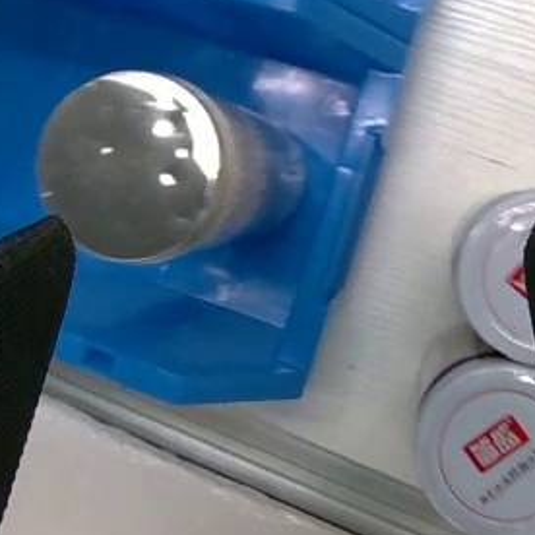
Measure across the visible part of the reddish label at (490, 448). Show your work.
Actual size: about 2.0 cm
Edges: (473, 460), (521, 427)
Size in the image = sqrt((521 - 473)^2 + (460 - 427)^2) = 58 px
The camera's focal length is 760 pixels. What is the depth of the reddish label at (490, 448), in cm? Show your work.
Distance = focal length * actual size / size in the image = 760 * 2.0 / 58 = 26.2 cm
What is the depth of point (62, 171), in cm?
22.5
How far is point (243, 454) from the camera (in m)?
0.366
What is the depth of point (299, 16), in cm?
26.3
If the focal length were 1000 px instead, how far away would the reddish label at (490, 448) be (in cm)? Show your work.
Distance = focal length * actual size / size in the image = 1000 * 2.0 / 58 = 34.5 cm
